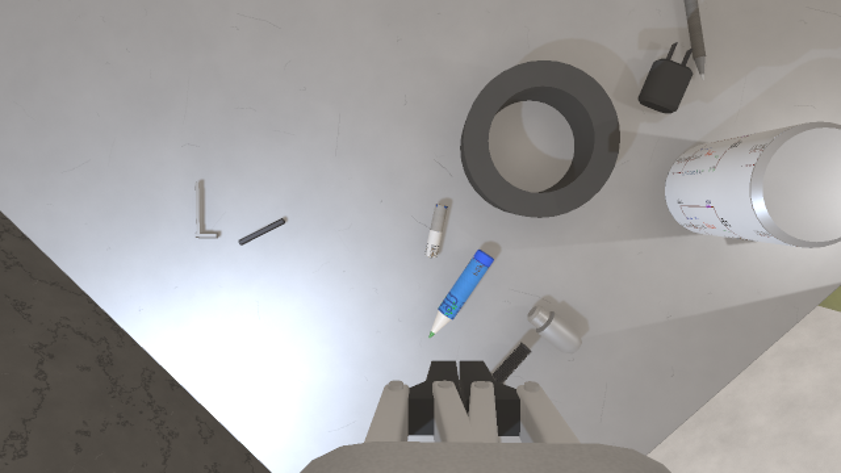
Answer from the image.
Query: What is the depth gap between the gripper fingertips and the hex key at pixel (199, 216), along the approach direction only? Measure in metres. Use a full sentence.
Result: The approach depth from the fingertips to the hex key at pixel (199, 216) is about 0.218 m.
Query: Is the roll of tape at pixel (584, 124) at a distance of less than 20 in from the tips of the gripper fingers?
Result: Yes
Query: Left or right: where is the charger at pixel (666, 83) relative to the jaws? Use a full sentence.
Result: To center on the charger at pixel (666, 83), the arm must translate right.
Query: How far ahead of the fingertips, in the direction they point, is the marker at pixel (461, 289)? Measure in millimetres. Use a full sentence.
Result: Depth-wise, along the approach, the marker at pixel (461, 289) lies in front of the fingers by 203 mm.
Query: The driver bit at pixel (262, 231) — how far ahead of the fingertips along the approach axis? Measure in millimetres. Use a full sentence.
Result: The remaining forward travel before the fingers are even with the driver bit at pixel (262, 231) is 217 mm.
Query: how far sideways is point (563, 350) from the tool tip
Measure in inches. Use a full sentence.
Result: Centering the tool tip on point (563, 350) calls for a sideways translation of 3.9 in to the right.
